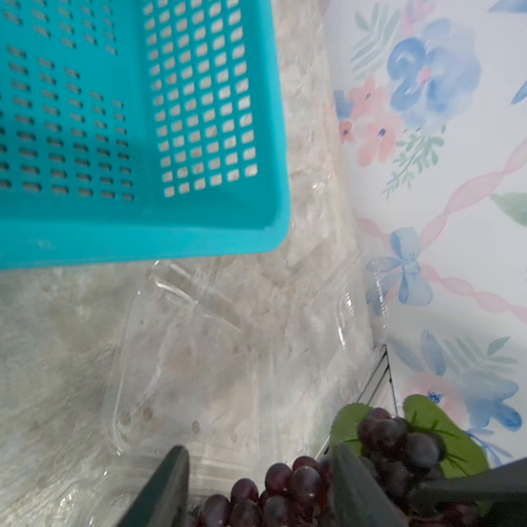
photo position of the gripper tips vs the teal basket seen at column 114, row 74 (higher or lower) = lower
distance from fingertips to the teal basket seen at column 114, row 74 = 0.250 meters
